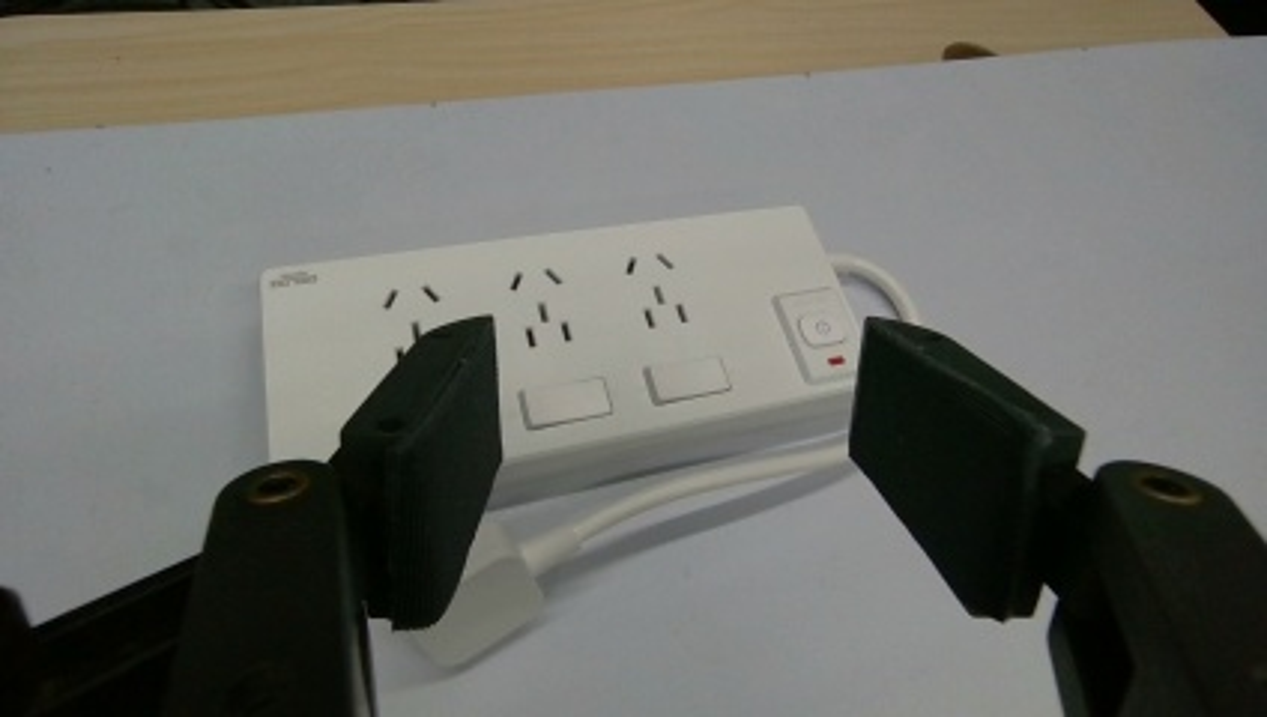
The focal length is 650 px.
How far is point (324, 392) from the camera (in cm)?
20.3
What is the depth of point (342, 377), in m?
0.21
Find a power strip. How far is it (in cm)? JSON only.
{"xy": [679, 327], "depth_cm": 23.6}
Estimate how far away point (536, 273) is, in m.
0.23
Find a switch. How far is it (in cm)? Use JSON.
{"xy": [569, 401], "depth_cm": 21.5}
